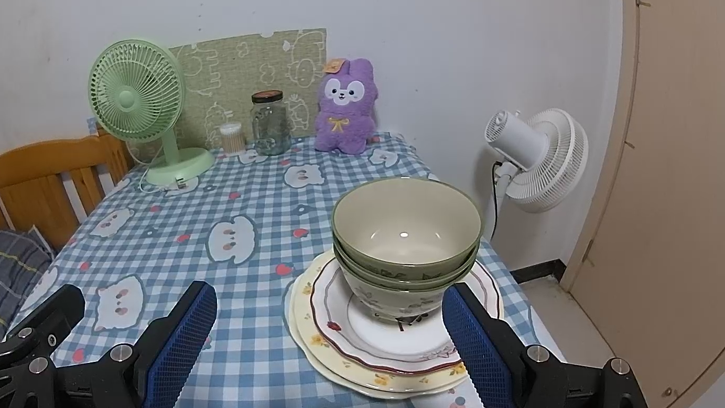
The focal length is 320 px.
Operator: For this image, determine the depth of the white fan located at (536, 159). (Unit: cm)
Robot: 67.8 cm.
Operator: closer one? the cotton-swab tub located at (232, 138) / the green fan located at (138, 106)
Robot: The green fan.
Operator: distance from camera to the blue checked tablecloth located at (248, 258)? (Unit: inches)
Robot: 16.5 in.
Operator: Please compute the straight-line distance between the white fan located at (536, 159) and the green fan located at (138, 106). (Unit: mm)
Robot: 890 mm.
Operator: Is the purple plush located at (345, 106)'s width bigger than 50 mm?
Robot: Yep.
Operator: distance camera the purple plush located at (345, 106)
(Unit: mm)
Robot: 679 mm.
